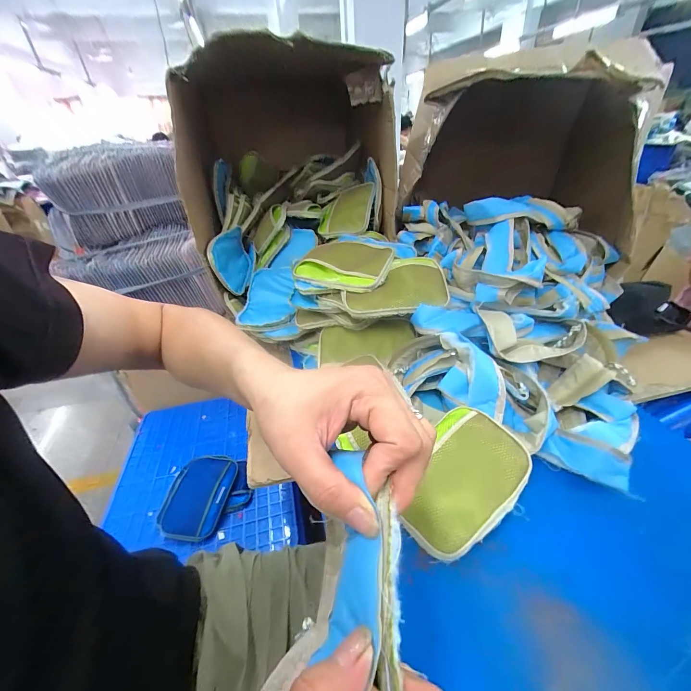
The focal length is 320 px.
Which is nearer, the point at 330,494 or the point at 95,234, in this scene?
the point at 330,494

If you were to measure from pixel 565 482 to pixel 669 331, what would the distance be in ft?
1.944

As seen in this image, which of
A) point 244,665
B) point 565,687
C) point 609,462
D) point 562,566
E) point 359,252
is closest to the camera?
point 565,687

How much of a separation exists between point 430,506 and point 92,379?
1513 mm

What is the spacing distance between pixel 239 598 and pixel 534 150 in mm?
1225

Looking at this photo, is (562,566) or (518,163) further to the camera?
(518,163)

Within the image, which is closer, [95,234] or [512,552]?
[512,552]

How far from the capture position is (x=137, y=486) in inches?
33.51

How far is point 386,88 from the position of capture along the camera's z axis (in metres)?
0.637

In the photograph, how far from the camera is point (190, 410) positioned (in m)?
1.054

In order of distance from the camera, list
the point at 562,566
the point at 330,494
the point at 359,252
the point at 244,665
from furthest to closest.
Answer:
1. the point at 359,252
2. the point at 562,566
3. the point at 244,665
4. the point at 330,494

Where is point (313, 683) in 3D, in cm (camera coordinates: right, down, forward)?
(-1.3, 14.0, 13.3)

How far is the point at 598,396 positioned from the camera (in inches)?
20.73

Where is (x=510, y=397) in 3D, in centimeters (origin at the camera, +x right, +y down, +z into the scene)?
(25.8, 8.1, 50.1)

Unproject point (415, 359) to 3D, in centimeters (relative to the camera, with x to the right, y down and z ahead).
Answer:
(12.6, 2.5, 58.0)

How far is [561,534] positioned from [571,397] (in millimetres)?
229

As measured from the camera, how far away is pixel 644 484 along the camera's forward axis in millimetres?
434

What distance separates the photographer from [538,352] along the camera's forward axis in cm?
52.1

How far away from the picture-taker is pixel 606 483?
43.2 centimetres

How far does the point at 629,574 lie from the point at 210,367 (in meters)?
0.500

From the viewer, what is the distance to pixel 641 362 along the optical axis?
680 mm

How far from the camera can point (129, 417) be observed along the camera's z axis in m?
1.405

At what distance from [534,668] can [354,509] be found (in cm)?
29.8
